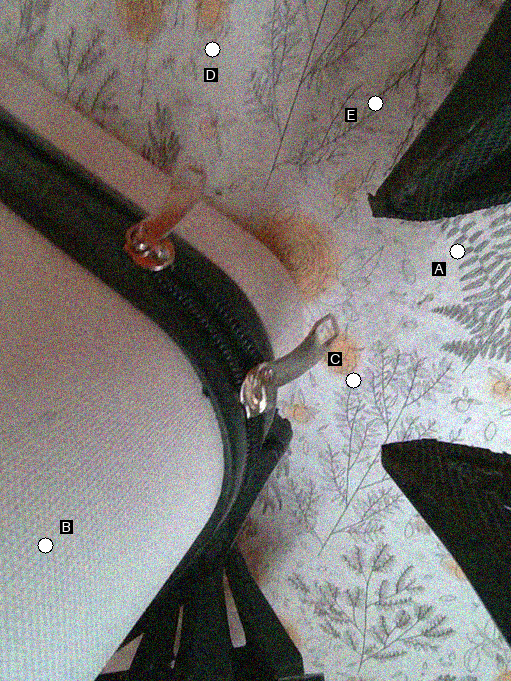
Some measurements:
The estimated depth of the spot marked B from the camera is 7.6 centimeters.
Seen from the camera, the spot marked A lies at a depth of 18.6 centimeters.
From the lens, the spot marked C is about 22.2 centimeters away.
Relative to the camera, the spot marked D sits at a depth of 19.3 centimeters.
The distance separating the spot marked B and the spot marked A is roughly 18.6 centimeters.
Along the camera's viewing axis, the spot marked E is 17.8 centimeters out.
